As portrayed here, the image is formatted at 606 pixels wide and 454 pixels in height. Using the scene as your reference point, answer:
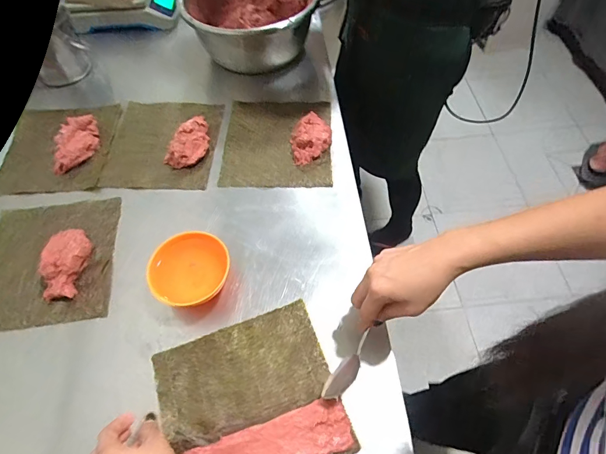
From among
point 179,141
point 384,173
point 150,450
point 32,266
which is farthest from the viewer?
point 384,173

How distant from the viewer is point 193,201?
0.595m

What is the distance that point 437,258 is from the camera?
0.367 meters

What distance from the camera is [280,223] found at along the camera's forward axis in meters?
0.581

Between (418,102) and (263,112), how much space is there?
0.500 metres

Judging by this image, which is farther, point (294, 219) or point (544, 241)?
point (294, 219)

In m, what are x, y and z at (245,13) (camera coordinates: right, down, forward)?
(-0.116, -0.429, 0.757)

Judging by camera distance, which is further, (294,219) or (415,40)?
(415,40)

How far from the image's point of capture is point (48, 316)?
50.8cm

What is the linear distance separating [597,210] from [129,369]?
531 mm

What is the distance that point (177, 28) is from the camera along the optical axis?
2.850ft

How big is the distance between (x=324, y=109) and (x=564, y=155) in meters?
1.503

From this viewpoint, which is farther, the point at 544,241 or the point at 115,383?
the point at 115,383

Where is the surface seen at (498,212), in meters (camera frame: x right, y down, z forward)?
(0.802, -0.061, 1.546)

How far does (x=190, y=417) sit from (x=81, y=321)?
201mm

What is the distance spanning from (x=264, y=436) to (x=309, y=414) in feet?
0.177

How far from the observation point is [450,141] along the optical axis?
1717mm

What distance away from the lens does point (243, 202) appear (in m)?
0.596

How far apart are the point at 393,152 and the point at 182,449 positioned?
1.014 meters

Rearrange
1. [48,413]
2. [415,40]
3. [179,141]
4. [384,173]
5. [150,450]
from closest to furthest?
[150,450] → [48,413] → [179,141] → [415,40] → [384,173]

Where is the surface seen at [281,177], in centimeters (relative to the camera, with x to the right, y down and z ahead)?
(-3.6, -8.2, 62.3)

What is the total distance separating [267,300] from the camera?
51.1cm

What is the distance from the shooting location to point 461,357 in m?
1.161
